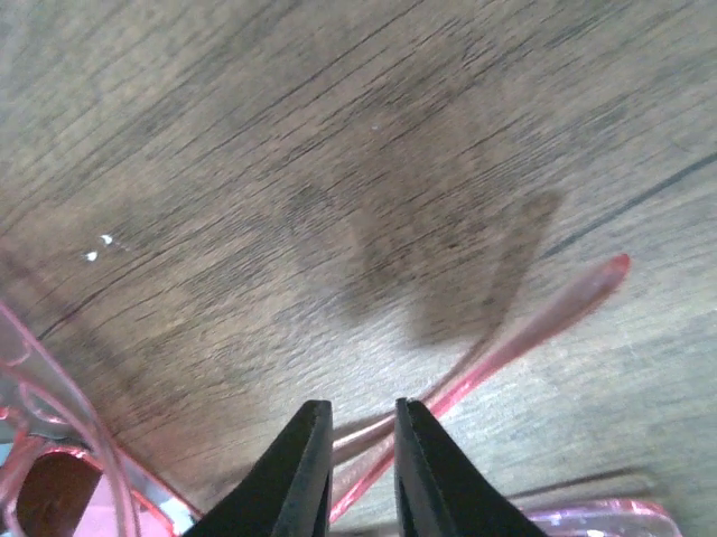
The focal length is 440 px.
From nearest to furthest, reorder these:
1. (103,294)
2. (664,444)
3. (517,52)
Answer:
1. (517,52)
2. (664,444)
3. (103,294)

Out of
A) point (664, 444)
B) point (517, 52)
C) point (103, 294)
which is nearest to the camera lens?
point (517, 52)

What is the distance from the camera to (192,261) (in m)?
0.117

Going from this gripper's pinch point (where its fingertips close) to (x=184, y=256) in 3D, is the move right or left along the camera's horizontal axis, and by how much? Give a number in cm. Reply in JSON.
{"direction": "left", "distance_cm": 4.8}

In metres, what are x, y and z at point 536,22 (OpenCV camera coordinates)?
(0.035, -0.047, 0.083)

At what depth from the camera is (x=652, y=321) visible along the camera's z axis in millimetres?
97

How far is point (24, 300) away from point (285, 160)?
98mm

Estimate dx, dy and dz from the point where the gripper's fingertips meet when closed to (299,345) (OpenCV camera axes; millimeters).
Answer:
(-17, -14, 23)

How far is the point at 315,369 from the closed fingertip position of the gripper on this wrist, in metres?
0.029

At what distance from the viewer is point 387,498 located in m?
0.130

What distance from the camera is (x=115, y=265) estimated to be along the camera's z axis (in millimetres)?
122

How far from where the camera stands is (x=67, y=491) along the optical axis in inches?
5.30

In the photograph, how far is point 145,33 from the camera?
9.9 cm

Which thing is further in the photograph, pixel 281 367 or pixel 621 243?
pixel 281 367

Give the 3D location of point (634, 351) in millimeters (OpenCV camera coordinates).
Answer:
(65, 19, 100)

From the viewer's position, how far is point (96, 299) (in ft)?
0.419

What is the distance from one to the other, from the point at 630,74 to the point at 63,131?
0.432ft

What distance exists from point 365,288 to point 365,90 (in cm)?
4.6

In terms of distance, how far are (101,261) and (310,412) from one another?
0.262 feet

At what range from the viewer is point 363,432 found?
12.4cm

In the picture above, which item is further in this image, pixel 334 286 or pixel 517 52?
pixel 334 286

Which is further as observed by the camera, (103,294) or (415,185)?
(103,294)

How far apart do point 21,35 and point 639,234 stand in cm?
15.1

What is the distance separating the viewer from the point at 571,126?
0.088m

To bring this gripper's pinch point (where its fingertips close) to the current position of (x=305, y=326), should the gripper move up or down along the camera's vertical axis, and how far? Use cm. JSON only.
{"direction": "up", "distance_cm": 1.9}

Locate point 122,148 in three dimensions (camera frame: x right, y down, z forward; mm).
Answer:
(-59, -31, 110)

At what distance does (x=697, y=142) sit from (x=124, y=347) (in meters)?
0.153
